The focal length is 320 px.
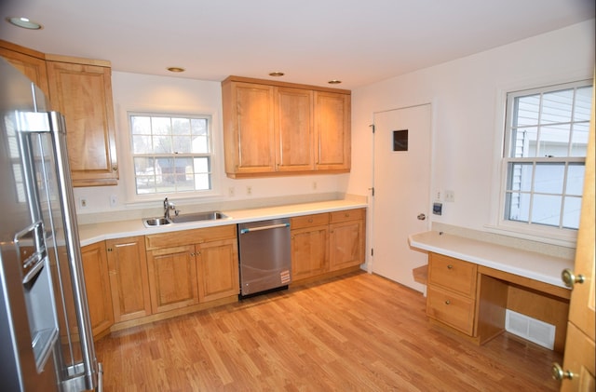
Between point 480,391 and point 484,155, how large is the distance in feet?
5.95

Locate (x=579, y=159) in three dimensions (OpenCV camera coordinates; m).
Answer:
(1.97, -0.25, 2.22)

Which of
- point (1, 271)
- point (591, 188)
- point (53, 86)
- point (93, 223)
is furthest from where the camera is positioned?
point (93, 223)

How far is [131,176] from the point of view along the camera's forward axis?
3229 mm

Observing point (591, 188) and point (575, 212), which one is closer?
point (591, 188)

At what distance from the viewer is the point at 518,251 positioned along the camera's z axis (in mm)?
2486

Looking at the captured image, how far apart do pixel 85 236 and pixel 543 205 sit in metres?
3.64

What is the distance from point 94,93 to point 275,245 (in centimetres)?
219

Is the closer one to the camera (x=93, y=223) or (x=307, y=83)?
(x=93, y=223)

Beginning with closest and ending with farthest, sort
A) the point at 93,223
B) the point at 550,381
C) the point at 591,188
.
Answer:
the point at 591,188 < the point at 550,381 < the point at 93,223

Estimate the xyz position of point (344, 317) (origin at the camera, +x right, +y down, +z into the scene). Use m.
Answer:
(0.44, 1.16, 3.02)

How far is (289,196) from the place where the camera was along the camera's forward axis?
166 inches

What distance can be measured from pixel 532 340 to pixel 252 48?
326 cm

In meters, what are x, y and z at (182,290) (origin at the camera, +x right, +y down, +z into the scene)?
(-1.11, 0.91, 3.05)

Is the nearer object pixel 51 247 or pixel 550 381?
pixel 51 247

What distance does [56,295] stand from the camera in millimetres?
1031

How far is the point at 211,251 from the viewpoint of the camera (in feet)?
10.3

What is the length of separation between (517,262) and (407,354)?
106 centimetres

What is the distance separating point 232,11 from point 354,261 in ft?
10.3

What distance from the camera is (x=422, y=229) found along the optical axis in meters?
3.37

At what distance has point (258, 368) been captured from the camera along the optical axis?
2328 mm

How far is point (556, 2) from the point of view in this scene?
1836 millimetres

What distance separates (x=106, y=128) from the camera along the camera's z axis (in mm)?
2801
